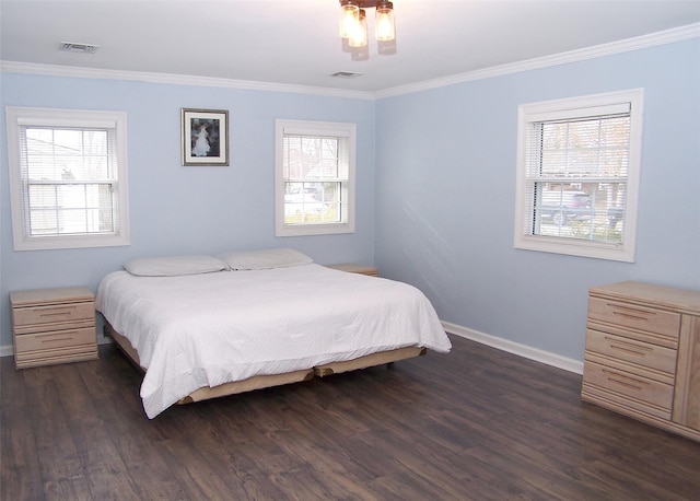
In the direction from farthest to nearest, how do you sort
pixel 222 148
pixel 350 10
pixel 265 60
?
1. pixel 222 148
2. pixel 265 60
3. pixel 350 10

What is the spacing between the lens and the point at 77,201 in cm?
506

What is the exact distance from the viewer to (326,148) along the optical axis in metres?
6.23

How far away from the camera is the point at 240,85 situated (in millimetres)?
5578

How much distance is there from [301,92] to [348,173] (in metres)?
0.96

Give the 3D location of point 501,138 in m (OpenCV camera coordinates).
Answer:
(1.26, -0.93, 4.93)

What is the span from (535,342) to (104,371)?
331 centimetres

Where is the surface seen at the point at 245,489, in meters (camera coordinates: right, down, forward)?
(-0.48, 1.10, 2.74)

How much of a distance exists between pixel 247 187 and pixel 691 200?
375 centimetres

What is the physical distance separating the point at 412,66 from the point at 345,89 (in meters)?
1.33

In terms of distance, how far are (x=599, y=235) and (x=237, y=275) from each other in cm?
284

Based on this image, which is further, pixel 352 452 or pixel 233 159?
pixel 233 159

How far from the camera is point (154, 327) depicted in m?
3.51

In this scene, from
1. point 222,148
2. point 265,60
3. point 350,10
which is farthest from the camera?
point 222,148

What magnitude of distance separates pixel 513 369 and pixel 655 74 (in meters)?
2.26

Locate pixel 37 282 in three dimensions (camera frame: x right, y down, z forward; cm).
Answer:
(-256, 26, 487)

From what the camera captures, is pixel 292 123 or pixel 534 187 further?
pixel 292 123

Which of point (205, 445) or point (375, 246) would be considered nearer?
point (205, 445)

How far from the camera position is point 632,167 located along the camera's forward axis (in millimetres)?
3955

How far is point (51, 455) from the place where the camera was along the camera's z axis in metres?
3.05

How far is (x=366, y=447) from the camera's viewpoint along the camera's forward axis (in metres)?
3.18

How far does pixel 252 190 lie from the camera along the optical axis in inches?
228

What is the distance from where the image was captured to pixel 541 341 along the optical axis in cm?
467
